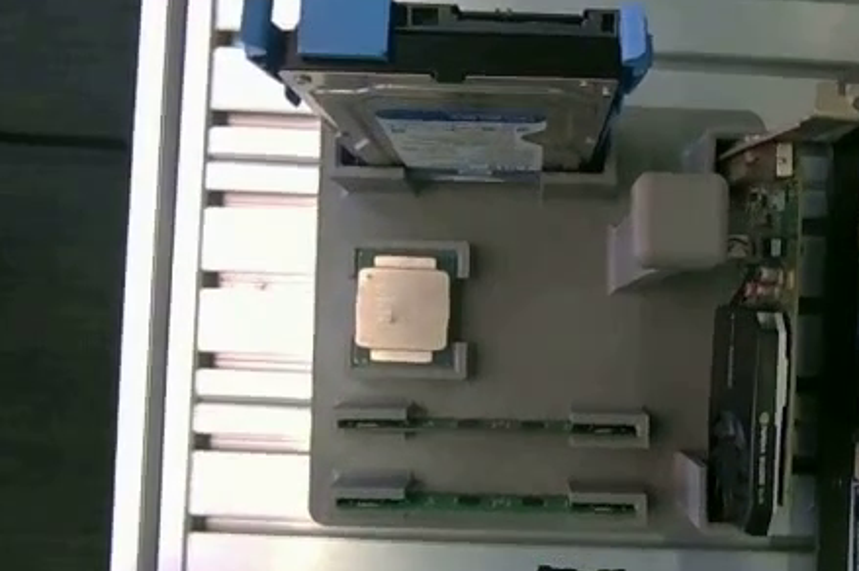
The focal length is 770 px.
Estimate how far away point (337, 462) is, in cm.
37.1
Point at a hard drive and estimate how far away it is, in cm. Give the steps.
Position in the image: (433, 88)
Endpoints: (275, 76), (623, 97)
Span in the image = √((623 − 275)² + (97 − 76)²) = 349 px
Real span ≈ 10.6 cm
Depth = focal length × real span / span in the image = 770 × 10.6 / 349 = 23.4 cm
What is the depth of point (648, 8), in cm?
38.8
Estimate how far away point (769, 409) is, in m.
0.30
